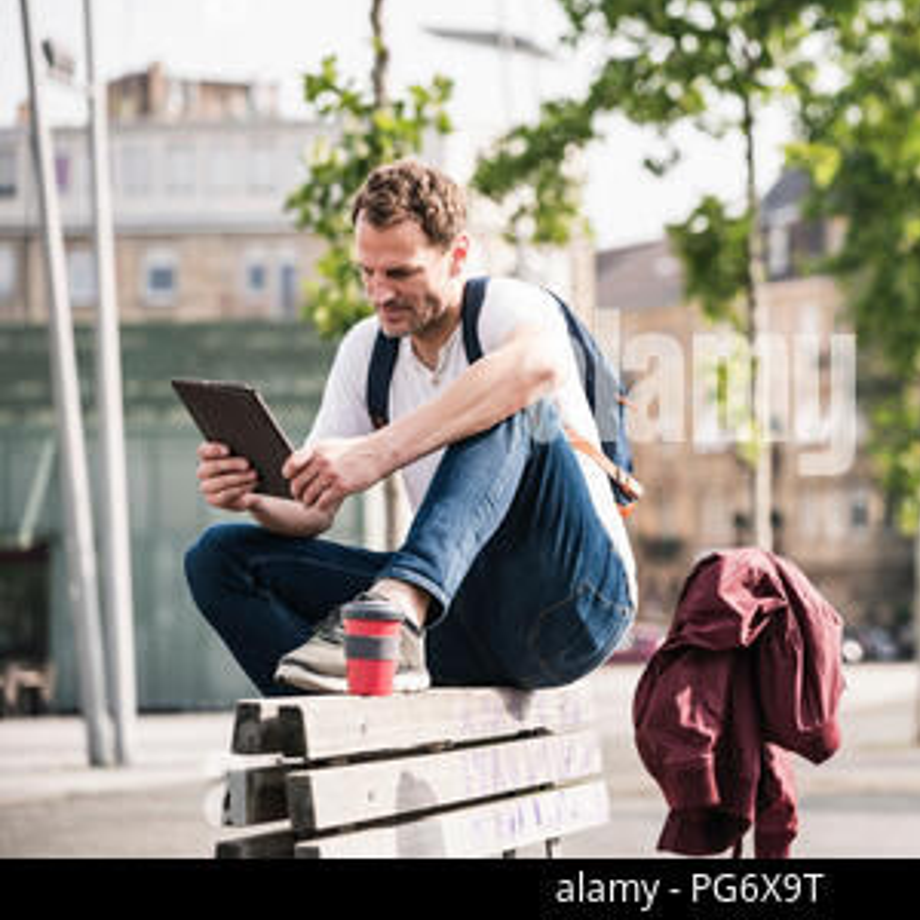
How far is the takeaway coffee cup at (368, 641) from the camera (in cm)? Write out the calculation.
Opposite edges: (371, 598), (371, 696)
True span ≈ 17.4 cm
Span in pixels = 696 - 598 = 98 px
Focal length ≈ 2650 px
Depth = focal length · true span / span in pixels = 2650 · 17.4 / 98 = 470.5 cm
